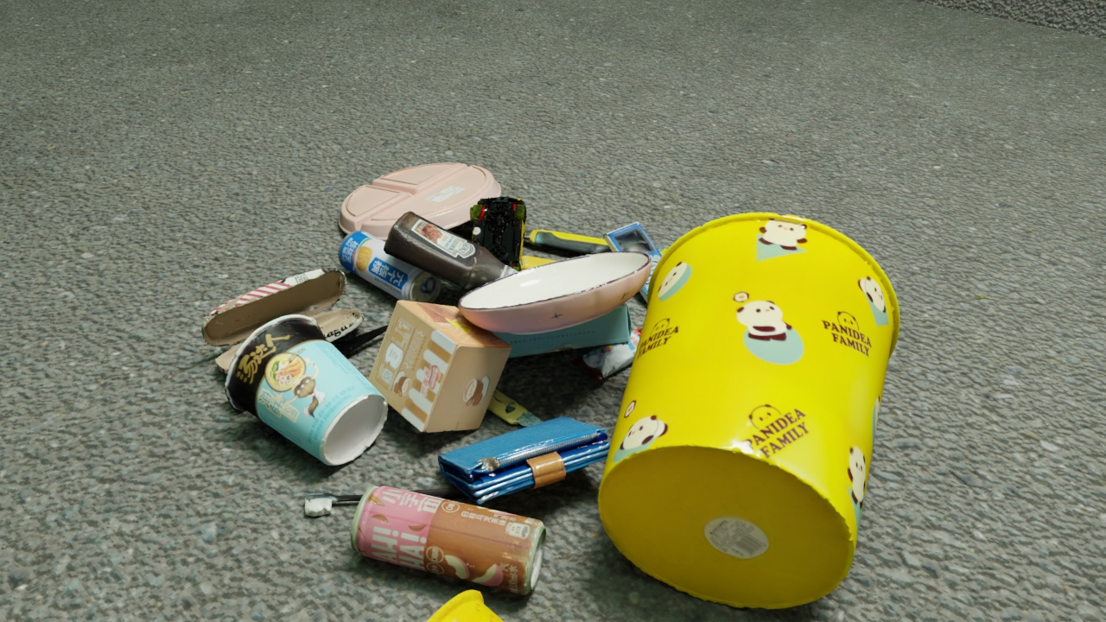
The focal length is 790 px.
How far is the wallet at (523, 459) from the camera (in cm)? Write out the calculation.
Endpoints: (450, 482), (606, 432)
Actual span ≈ 14.6 cm
Apparent span = √((606 − 450)² + (482 − 432)²) = 164 px
Depth = focal length × actual span / apparent span = 790 × 14.6 / 164 = 70.3 cm
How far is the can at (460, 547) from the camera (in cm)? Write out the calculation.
Endpoints: (354, 516), (542, 559)
Actual span ≈ 15.3 cm
Apparent span = √((542 − 354)² + (559 − 516)²) = 193 px
Depth = focal length × actual span / apparent span = 790 × 15.3 / 193 = 62.6 cm
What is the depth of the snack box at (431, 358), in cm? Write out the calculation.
Endpoints: (456, 307), (409, 423)
Actual span ≈ 12.0 cm
Apparent span = √((456 − 409)² + (423 − 307)²) = 125 px
Depth = focal length × actual span / apparent span = 790 × 12.0 / 125 = 75.8 cm
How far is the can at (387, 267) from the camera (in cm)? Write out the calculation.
Endpoints: (342, 242), (437, 297)
Actual span ≈ 13.3 cm
Apparent span = √((437 − 342)² + (297 − 242)²) = 110 px
Depth = focal length × actual span / apparent span = 790 × 13.3 / 110 = 95.5 cm
